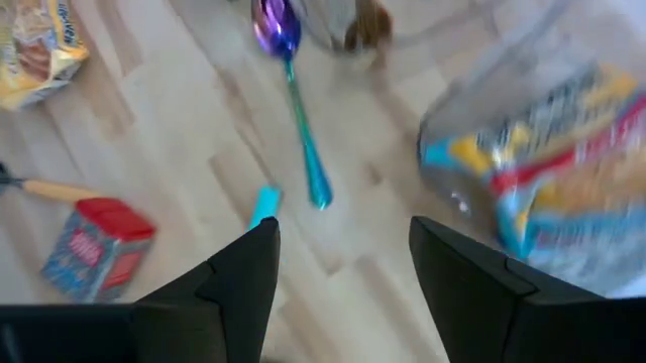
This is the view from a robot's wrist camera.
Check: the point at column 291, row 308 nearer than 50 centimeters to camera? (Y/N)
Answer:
Y
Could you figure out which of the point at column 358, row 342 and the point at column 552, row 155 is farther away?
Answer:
point at column 358, row 342
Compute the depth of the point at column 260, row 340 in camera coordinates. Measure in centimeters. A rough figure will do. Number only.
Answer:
8
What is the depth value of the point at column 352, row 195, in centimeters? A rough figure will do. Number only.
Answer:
29
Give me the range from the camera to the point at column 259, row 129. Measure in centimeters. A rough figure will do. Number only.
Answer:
31
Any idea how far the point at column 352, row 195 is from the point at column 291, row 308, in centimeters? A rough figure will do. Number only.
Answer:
12
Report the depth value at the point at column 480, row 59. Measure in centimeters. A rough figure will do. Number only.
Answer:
27
